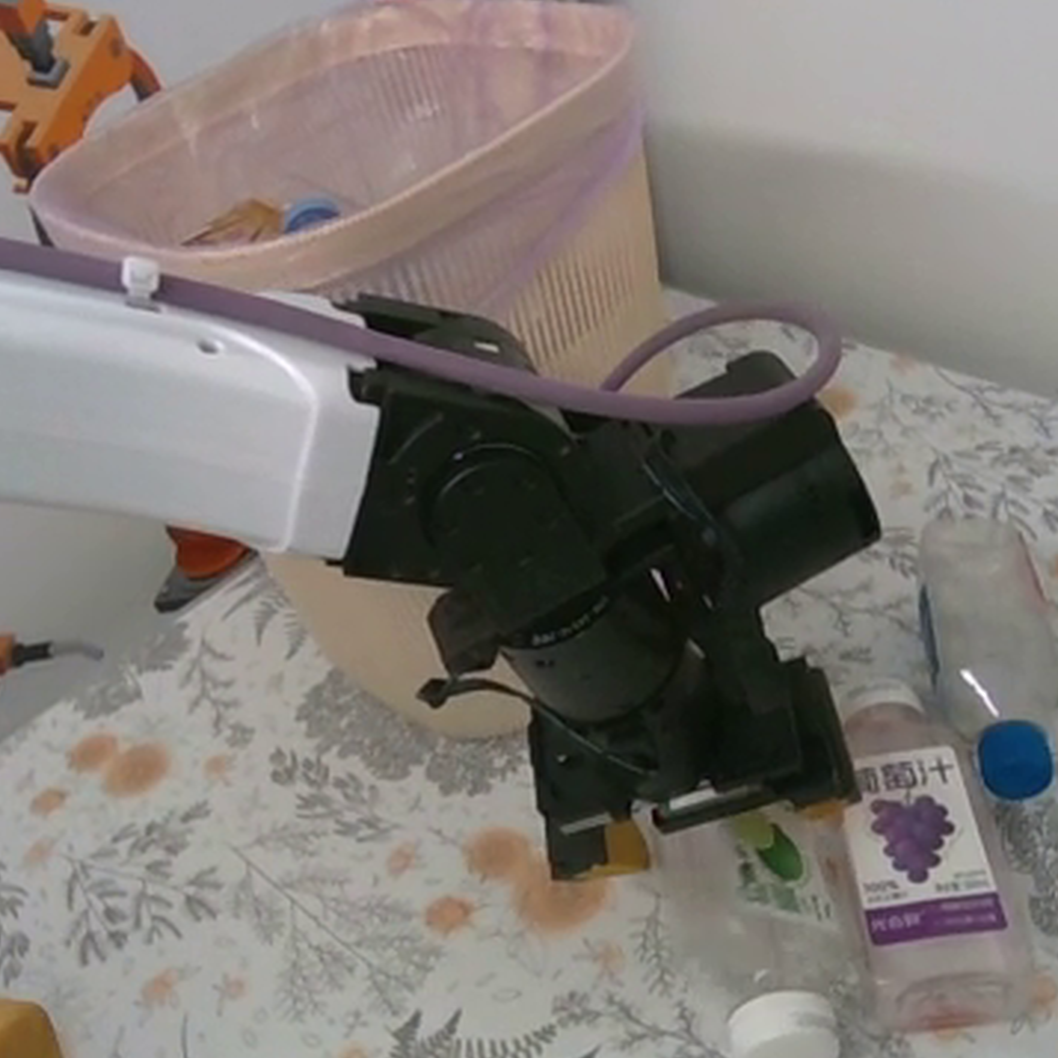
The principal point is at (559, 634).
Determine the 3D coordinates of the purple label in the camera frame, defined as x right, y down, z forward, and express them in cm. [16.2, 10.7, 45.2]
